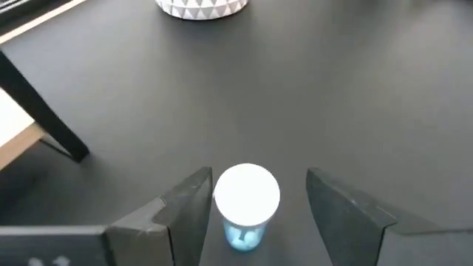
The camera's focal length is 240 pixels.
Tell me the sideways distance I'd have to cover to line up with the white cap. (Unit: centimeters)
0.6 to the left

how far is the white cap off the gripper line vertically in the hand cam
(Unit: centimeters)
0.4 down

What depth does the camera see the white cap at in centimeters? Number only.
10.2

